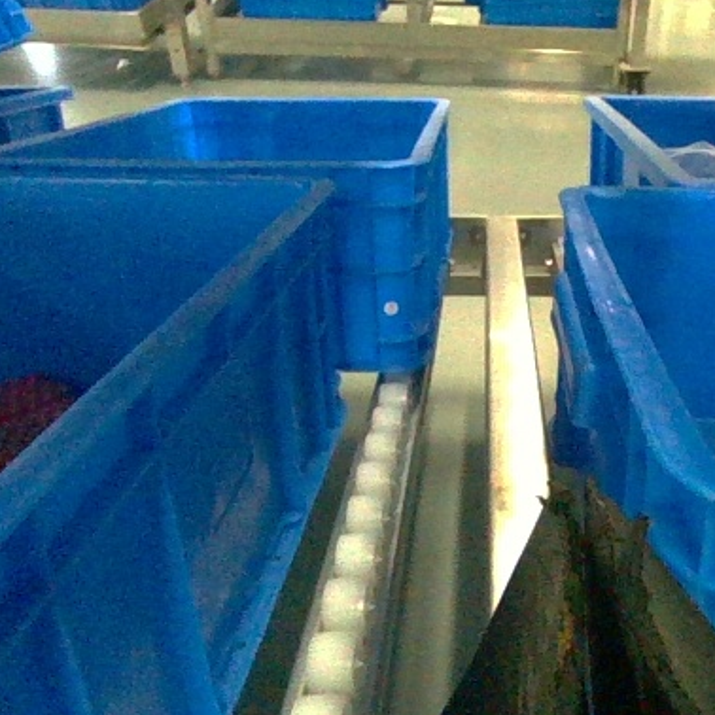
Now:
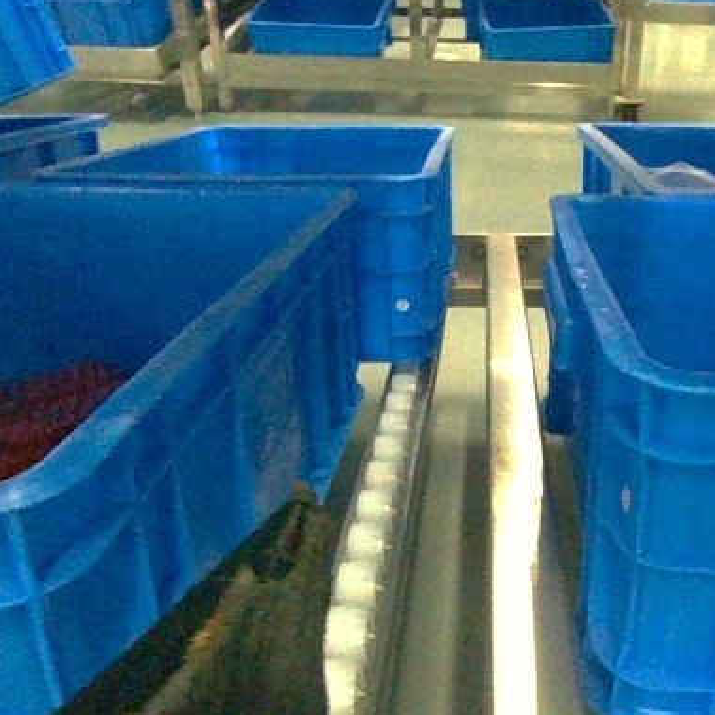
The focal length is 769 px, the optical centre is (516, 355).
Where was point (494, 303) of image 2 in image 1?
[494, 301]
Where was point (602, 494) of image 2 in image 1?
hidden
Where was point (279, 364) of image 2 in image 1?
[232, 407]
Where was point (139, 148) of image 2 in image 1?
[94, 126]
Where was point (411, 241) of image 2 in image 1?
[400, 236]
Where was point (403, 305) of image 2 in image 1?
[392, 308]
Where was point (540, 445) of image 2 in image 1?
[547, 479]
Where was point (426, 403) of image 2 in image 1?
[418, 417]
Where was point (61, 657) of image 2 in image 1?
out of view
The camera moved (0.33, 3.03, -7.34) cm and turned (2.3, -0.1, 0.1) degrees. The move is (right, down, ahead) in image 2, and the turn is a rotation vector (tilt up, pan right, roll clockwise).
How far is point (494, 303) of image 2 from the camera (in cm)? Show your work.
In image 1: (494, 301)
Lens distortion: small
Corrected for the turn = (494, 301) rotated by (-2.3, 0.1, -0.1) degrees = (495, 332)
Parallax in y = 332 - 303 = 29 px
Pixels from centre = 332 - 355 = -23 px
Depth = (focal length * move down - pixels from centre * move ahead) / parallax = (769 * 3.03 - (-23) * (-7.34)) / 29 = (2330.07 - 168.82) / 29 = 2161.25 / 29 = 74.5 cm
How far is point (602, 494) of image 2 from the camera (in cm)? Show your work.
In image 1: hidden, so can't triangulate
Depth ~ 29.0 cm
